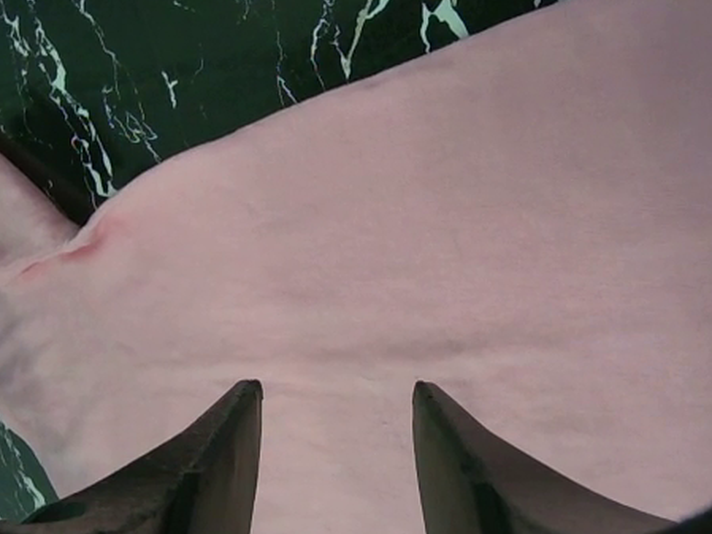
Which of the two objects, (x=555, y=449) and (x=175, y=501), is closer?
(x=175, y=501)

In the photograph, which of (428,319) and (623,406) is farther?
(428,319)

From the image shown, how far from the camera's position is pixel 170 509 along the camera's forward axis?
2.83 inches

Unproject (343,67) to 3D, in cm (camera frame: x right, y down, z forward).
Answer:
(-0.5, -7.3, 23.4)

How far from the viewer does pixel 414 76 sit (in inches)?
8.65

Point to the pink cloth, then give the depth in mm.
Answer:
(463, 240), 230 mm

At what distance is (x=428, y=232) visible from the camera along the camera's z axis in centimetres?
23.7

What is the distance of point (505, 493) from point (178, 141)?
255mm

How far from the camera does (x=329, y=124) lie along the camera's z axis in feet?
0.801

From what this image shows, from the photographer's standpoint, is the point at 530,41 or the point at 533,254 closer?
the point at 530,41

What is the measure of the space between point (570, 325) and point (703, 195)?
0.061 metres

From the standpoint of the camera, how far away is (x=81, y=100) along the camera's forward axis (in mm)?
321

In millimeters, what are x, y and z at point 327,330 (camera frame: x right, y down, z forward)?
(-13, 29, 283)

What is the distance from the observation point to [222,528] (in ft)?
0.322

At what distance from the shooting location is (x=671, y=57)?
0.177 meters

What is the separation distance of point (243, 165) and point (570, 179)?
5.47 inches

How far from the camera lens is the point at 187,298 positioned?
32.8cm

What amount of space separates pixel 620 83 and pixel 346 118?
0.317 ft
